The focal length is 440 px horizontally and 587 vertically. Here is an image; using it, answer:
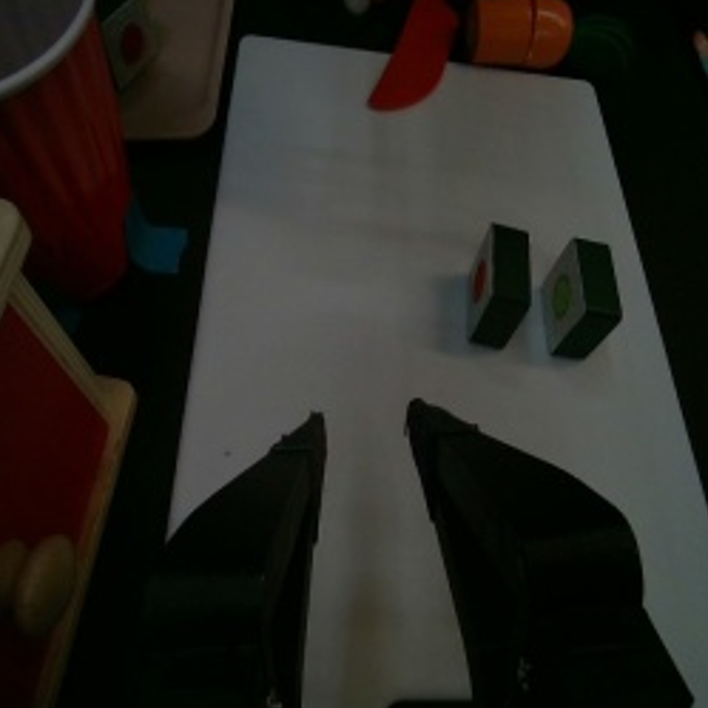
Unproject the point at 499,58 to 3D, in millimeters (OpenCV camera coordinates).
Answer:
(109, -167, 327)

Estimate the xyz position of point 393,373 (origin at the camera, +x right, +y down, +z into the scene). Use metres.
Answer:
(0.021, 0.008, 0.234)

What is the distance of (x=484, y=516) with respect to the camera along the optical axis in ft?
0.282

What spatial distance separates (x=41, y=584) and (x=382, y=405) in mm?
148

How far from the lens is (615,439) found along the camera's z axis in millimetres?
231

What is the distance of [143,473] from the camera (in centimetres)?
20.7

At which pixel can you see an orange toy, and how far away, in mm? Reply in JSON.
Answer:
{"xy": [518, 27], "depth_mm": 316}

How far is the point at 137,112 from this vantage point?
28.9 cm

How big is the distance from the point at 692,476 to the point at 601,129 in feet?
0.655

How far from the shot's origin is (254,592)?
0.070 meters

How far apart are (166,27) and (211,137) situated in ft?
0.304

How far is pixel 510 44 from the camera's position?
0.320 metres

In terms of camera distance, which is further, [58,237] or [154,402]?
[154,402]

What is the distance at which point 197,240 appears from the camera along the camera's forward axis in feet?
0.851

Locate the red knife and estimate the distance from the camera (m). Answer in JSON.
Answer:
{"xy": [413, 55], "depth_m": 0.328}

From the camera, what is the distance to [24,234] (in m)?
0.129

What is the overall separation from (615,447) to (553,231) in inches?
4.33

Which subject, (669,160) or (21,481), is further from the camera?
(669,160)

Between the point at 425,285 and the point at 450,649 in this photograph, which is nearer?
the point at 450,649
